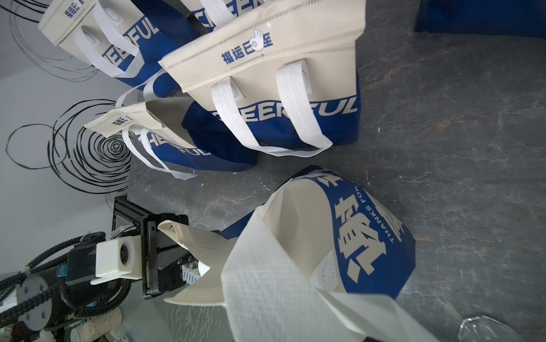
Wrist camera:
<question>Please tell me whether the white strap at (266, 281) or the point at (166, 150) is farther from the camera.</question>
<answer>the point at (166, 150)</answer>
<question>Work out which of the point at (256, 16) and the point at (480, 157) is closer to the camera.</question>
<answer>the point at (256, 16)</answer>
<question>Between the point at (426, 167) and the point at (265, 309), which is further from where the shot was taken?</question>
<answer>the point at (426, 167)</answer>
